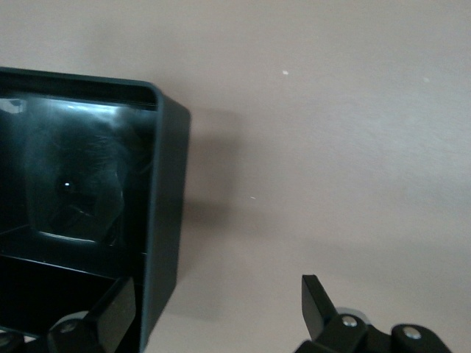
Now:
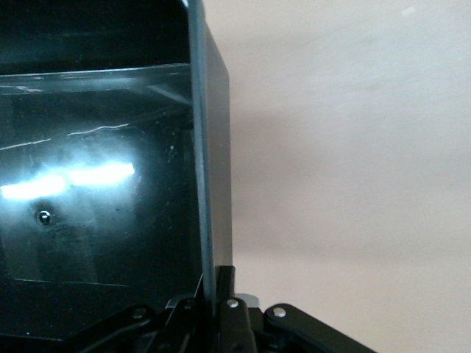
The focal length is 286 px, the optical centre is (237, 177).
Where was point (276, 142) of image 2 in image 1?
[451, 143]
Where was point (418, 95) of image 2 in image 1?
out of view
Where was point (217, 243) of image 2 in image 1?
moved
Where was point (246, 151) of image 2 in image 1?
[409, 142]
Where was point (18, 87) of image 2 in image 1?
out of view
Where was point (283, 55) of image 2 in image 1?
out of view
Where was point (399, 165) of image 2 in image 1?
out of view
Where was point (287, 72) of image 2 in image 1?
out of view
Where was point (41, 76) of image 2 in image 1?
out of view
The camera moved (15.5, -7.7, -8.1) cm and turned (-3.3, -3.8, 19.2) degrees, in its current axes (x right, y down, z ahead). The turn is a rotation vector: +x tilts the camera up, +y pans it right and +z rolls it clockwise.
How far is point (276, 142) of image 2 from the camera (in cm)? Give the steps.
Same point in image 1: (451, 143)
Lens distortion: small
With the camera's turn undone = (451, 143) rotated by (3.3, 3.8, -19.2) degrees = (458, 47)
Parallax in x = 458 − 276 = 182 px
Pixels from centre = 458 − 237 = 221 px
Depth = (focal length × move right − pixels from centre × move ahead) ÷ parallax = (286 × 15.5 − 221 × (-8.1)) ÷ 182 = (4433 − (-1790.1)) ÷ 182 = 6223.1 ÷ 182 = 34.2 cm
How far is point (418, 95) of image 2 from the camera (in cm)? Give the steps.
Same point in image 1: out of view, so can't triangulate
Depth by eye ≈ 30.0 cm
